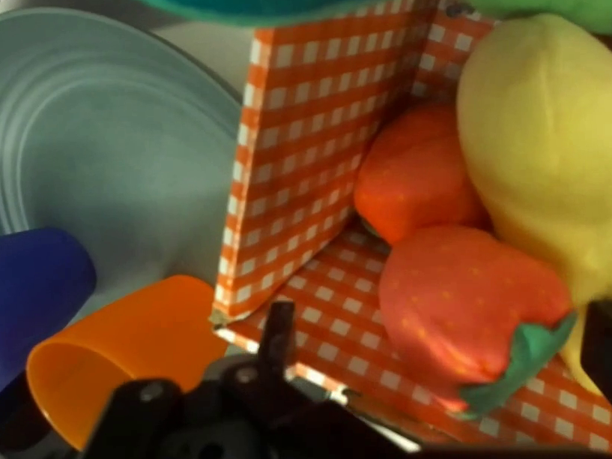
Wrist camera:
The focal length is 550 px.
Question: From the camera's view, the space between the yellow plush fruit at (568, 145) and the strawberry at (467, 310) lies on which side of the yellow plush fruit at (568, 145), right or left?
1: left
2: right
Answer: 1: left

Question: Sweeping sideways from the photo's centre, which direction gets you to the orange-red fruit at (415, 175) before you hit the edge, right or left?
1: right
2: left
Answer: 1: right

Question: Viewed from the camera, which direction does the yellow plush fruit at (568, 145) move if it trades places with the orange-red fruit at (415, 175): right or left?
1: left
2: right
Answer: 1: left

Question: After a vertical flip (top swapped with bottom), which half of the image would the strawberry at (467, 310) be in, left or right?
1: left
2: right
Answer: 2: right

